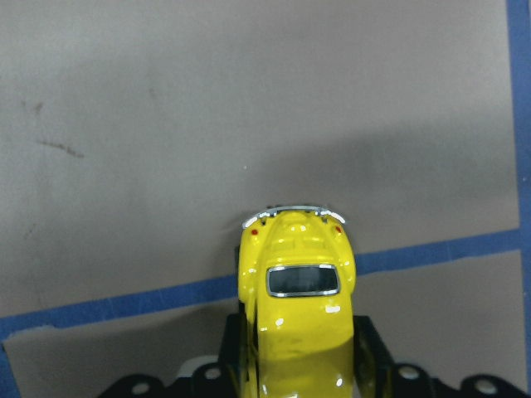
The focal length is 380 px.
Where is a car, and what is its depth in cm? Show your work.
Position in the image: (295, 259)
Endpoints: (240, 301), (350, 301)
Size in the image = 350 - 240 = 110 px
Physical size ≈ 4.2 cm
Distance from the camera = focal length · physical size / size in the image = 380 · 4.2 / 110 = 14.5 cm
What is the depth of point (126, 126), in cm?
14.8
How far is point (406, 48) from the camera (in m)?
0.15
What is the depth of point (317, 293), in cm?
13.5
